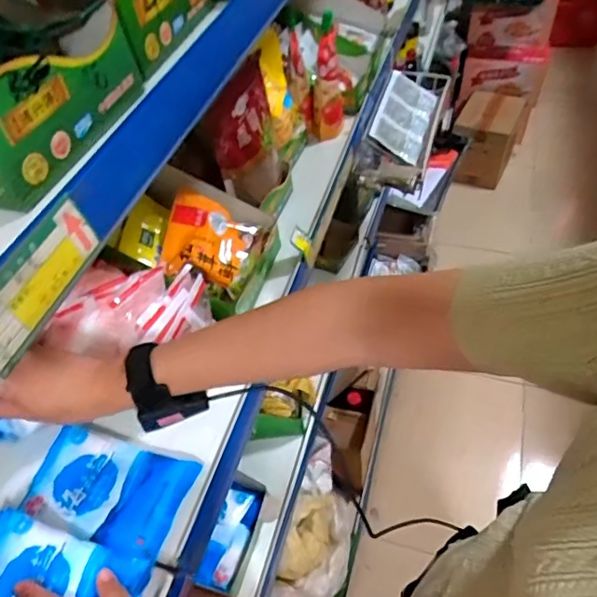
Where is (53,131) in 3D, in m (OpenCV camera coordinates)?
(-0.139, -0.095, 0.298)

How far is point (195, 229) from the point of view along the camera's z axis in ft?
2.253

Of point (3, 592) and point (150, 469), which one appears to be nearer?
point (3, 592)

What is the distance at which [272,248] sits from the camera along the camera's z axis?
29.35 inches

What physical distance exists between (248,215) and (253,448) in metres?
0.467

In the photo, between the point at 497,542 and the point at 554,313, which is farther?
the point at 497,542

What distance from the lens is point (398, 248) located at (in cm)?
177.0

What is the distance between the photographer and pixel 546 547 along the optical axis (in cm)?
28.6

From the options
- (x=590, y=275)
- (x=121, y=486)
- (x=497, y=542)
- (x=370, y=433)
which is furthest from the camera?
(x=370, y=433)

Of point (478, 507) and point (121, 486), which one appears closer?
point (121, 486)

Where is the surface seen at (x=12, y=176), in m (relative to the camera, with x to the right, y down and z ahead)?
(-0.153, -0.065, 0.282)

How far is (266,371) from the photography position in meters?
0.458

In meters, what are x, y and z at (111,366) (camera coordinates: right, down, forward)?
(-0.182, 0.066, 0.512)

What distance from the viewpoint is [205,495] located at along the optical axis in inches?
21.95

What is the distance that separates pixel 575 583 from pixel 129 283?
0.478 meters

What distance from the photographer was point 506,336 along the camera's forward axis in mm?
332

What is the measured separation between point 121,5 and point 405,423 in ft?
4.537

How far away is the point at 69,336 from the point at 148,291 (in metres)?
0.101

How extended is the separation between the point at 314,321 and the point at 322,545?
0.896 m

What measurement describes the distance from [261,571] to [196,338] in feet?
1.813

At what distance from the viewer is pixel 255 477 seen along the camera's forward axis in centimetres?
91.4

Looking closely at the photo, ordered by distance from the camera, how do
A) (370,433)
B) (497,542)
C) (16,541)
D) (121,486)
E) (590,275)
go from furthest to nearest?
(370,433) → (121,486) → (16,541) → (497,542) → (590,275)

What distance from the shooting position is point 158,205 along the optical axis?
722mm
